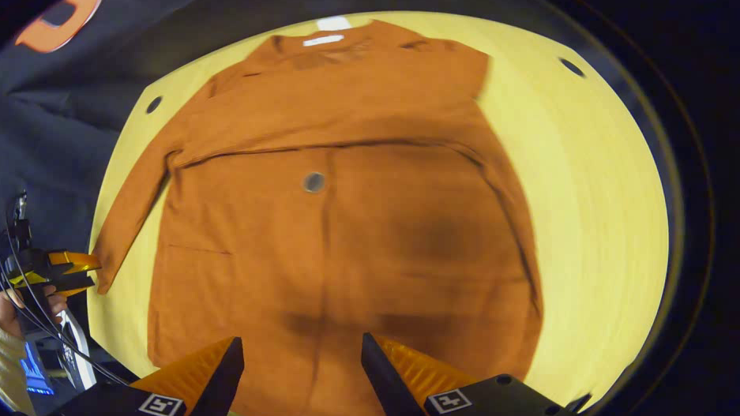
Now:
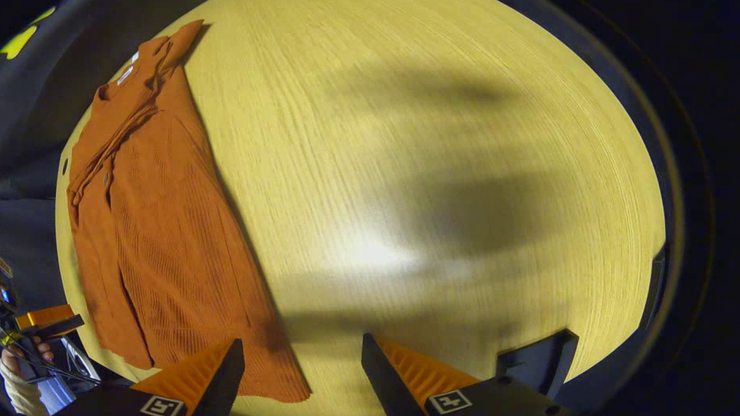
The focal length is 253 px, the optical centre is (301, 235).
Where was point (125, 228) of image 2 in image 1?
[358, 284]
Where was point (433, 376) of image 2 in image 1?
on the gripper
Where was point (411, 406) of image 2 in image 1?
on the gripper
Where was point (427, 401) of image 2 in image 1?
on the gripper
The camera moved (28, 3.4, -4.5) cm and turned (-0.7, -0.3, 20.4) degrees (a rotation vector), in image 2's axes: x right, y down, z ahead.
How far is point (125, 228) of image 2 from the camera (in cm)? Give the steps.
In image 1: (358, 284)
Lens distortion: too large to triangulate
Depth by eye ≈ 25.7 cm
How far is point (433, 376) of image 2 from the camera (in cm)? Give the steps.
In image 1: it moves with the camera, so can't triangulate
Depth by eye ≈ 8.5 cm
